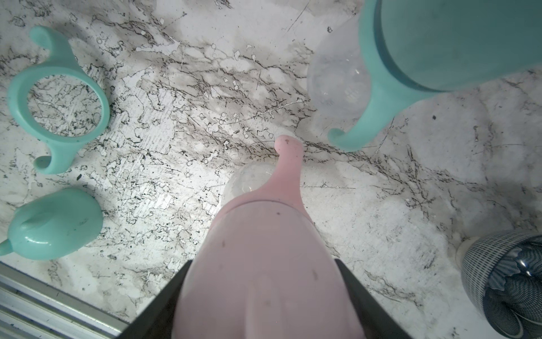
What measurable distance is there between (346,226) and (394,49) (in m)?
0.202

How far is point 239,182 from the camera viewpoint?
22.6 cm

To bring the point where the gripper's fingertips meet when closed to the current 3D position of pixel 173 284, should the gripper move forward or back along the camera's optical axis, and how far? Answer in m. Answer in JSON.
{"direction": "back", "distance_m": 0.019}

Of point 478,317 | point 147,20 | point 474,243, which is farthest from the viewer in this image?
point 478,317

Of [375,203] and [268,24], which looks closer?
[268,24]

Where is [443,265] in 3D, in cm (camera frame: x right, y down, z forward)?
(24.2, 12.7, 25.5)

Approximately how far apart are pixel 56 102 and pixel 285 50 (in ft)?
0.856

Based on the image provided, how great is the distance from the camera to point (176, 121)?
21.8 centimetres

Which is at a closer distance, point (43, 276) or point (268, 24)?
point (268, 24)

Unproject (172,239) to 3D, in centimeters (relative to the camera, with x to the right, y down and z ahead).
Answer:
(-11.3, 8.6, 23.5)

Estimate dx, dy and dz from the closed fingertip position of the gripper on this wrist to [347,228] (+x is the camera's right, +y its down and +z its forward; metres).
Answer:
(0.107, 0.026, 0.147)

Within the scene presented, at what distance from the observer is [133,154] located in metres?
0.221

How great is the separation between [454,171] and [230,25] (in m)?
0.315

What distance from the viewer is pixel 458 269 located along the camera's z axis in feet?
0.841

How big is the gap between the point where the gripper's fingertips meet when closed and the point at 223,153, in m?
0.152

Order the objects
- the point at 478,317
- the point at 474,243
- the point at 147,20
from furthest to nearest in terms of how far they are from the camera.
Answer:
the point at 478,317, the point at 474,243, the point at 147,20

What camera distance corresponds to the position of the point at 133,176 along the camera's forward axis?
224 mm

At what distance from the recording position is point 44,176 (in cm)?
22.0

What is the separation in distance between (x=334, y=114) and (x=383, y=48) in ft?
0.432

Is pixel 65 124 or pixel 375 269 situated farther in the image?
pixel 375 269

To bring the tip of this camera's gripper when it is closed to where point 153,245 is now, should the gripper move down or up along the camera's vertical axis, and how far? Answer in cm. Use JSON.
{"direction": "down", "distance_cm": 4.3}

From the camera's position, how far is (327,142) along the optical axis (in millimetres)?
227

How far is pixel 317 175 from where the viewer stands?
0.232 meters

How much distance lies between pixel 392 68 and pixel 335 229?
7.64 inches

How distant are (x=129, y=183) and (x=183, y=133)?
0.280 ft

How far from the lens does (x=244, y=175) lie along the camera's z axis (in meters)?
0.225

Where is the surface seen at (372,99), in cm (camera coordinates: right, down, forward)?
(6.4, -3.6, 11.1)
